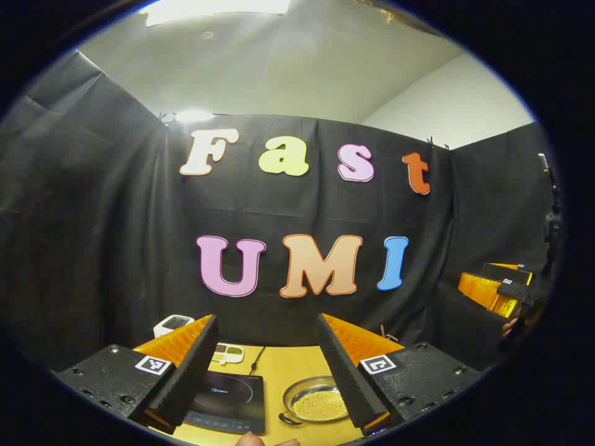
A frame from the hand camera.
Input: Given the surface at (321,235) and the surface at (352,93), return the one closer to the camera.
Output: surface at (321,235)
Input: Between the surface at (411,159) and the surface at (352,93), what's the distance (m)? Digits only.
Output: 0.979
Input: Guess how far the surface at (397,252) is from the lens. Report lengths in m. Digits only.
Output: 0.868
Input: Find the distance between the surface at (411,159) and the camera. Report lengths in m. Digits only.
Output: 0.897
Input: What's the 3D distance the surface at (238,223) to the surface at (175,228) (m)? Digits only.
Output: 0.312
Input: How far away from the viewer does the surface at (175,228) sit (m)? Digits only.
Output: 0.782
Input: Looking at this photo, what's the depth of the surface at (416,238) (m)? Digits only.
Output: 0.892
